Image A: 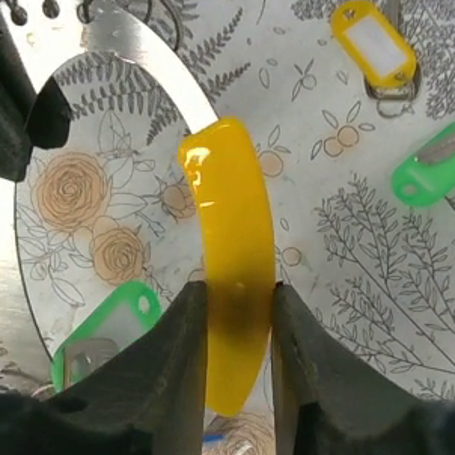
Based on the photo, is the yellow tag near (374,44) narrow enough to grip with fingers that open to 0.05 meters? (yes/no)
yes
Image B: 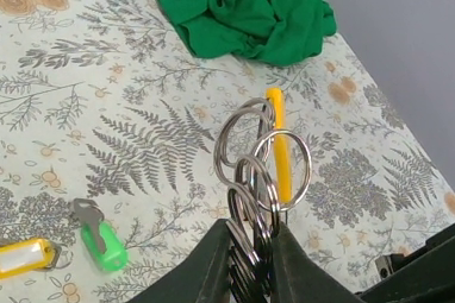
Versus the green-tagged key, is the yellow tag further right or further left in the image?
left
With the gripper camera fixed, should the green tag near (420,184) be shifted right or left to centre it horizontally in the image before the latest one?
left
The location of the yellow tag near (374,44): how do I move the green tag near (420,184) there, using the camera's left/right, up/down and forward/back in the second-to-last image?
0.014 meters left, 0.063 meters up, 0.020 meters forward
